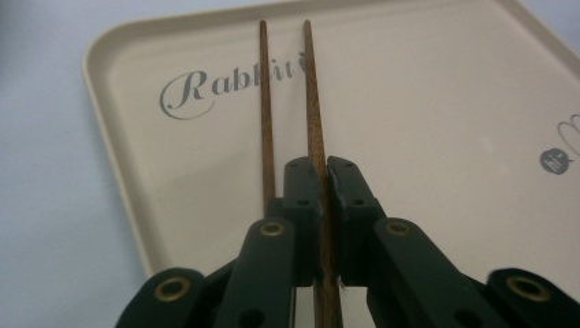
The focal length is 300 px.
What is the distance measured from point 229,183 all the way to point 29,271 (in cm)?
8.6

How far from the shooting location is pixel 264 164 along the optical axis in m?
0.158

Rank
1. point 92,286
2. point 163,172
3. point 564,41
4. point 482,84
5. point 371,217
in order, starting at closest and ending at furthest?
1. point 371,217
2. point 92,286
3. point 163,172
4. point 482,84
5. point 564,41

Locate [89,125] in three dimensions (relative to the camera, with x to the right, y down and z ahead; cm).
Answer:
(-10.2, -2.0, 14.9)

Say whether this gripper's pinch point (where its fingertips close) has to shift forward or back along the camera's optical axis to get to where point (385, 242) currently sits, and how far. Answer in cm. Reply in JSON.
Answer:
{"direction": "back", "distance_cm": 5.0}

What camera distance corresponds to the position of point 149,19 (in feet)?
0.568

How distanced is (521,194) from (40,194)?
26.7 centimetres

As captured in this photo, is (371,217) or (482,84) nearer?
(371,217)

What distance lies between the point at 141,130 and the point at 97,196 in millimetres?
38

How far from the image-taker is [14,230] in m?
0.121

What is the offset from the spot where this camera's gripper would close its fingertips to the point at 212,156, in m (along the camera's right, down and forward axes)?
(-0.050, -0.011, 0.041)

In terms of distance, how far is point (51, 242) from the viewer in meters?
0.122

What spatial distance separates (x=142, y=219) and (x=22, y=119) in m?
0.081

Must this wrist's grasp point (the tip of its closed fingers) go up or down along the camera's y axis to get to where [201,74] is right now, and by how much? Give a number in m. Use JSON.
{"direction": "up", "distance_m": 0.061}

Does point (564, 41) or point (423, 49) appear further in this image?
point (564, 41)

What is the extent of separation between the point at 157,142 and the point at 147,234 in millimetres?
48

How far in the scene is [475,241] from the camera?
0.549 feet

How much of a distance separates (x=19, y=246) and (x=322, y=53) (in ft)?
0.634

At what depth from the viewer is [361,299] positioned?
133mm

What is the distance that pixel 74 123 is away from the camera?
148 mm

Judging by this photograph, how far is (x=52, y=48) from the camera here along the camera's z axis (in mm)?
164

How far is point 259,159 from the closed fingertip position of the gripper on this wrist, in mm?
54

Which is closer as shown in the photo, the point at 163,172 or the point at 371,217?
the point at 371,217

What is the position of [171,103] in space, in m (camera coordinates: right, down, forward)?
(-0.065, -0.034, 0.163)

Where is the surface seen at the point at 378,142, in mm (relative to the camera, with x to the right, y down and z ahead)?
(54, -13, 183)

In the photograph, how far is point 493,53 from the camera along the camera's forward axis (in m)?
0.258

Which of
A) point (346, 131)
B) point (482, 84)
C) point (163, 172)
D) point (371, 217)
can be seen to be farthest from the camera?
point (482, 84)
